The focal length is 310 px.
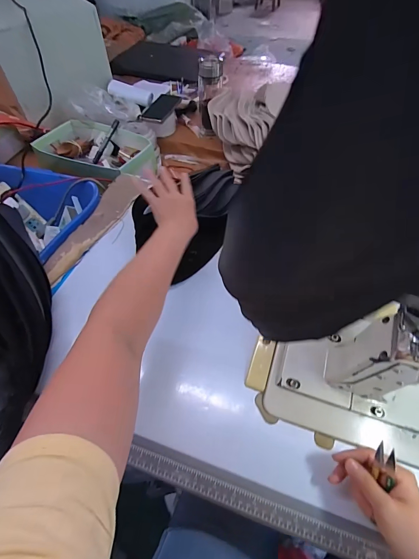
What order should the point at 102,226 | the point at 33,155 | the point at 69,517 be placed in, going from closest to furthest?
1. the point at 69,517
2. the point at 102,226
3. the point at 33,155

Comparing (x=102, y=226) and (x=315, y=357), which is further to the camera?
(x=102, y=226)

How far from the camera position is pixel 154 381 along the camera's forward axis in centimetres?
50.1

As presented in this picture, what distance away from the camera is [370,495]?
32.7cm

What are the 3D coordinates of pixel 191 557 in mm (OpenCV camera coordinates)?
(-26, 393, 440)

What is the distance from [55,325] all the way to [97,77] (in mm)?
801

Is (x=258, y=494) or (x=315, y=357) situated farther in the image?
(x=315, y=357)

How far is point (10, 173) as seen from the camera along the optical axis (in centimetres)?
79.4

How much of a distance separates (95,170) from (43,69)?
0.299 m

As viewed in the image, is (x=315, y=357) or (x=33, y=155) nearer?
(x=315, y=357)

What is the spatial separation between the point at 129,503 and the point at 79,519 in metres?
0.924

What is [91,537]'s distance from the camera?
180 millimetres

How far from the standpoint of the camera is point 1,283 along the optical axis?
0.449m

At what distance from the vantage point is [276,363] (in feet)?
1.498

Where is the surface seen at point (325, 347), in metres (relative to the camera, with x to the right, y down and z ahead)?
(0.167, 0.098, 0.448)

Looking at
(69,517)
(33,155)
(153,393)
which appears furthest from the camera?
(33,155)

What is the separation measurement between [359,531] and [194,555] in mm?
238

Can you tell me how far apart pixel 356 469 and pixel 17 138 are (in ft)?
3.713

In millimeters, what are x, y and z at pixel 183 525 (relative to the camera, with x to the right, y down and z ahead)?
(-40, 380, 481)

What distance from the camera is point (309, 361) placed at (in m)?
0.445

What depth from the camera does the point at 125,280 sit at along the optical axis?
0.371 metres

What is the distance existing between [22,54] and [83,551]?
1.066 m

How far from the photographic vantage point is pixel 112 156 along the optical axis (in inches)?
35.19
